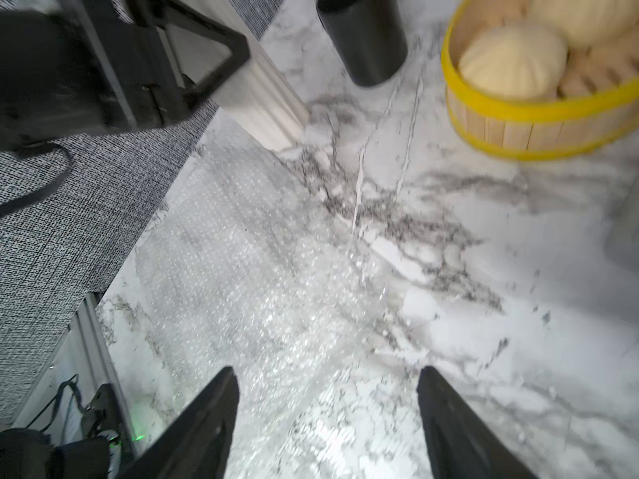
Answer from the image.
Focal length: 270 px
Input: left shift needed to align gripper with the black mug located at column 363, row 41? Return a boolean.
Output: false
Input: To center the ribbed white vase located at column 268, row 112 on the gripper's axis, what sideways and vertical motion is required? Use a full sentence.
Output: The gripper should go 5.3 cm to the left and 7.2 cm up.
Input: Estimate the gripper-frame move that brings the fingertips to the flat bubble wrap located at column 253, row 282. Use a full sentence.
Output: Move 10.0 cm to the left, 12.3 cm down and 22.7 cm forward.
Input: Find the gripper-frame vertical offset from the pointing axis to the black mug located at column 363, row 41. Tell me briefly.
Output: You'd move 13.4 cm up.
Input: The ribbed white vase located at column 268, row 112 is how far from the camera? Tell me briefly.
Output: Approximately 23.0 cm.
